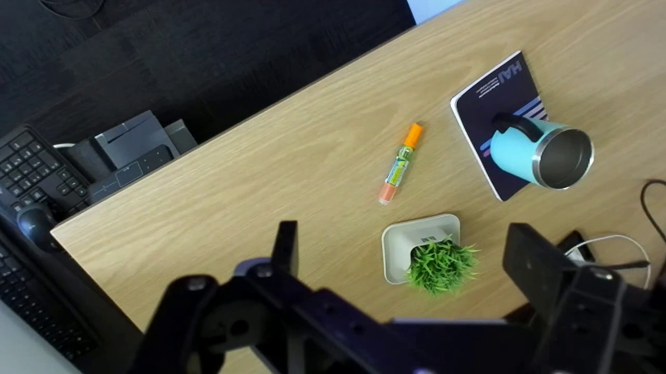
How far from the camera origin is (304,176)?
0.58 metres

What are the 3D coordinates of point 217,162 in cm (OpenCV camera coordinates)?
(-16.8, -3.7, 54.5)

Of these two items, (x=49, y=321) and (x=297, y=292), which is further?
(x=49, y=321)

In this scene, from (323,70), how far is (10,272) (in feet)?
3.39

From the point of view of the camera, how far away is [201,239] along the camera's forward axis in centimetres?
57.4

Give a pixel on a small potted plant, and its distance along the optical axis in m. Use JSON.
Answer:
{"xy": [443, 265], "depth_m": 0.582}

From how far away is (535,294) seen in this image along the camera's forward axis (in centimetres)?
13.8

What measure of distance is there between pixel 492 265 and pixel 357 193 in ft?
1.01

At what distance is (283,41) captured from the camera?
130.0 cm

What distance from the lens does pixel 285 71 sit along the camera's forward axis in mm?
1329

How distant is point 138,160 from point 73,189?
0.21 m

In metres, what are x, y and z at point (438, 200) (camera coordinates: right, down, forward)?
(0.173, 0.019, 0.639)

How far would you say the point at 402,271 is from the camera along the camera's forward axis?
666 mm

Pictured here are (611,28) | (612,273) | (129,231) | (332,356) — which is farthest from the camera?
(611,28)

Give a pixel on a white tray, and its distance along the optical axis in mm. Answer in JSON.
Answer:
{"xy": [392, 250], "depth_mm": 648}

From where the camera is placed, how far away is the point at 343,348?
0.08 metres

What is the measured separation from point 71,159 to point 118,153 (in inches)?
4.27

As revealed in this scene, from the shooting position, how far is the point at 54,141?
1242mm

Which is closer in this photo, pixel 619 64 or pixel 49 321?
pixel 619 64
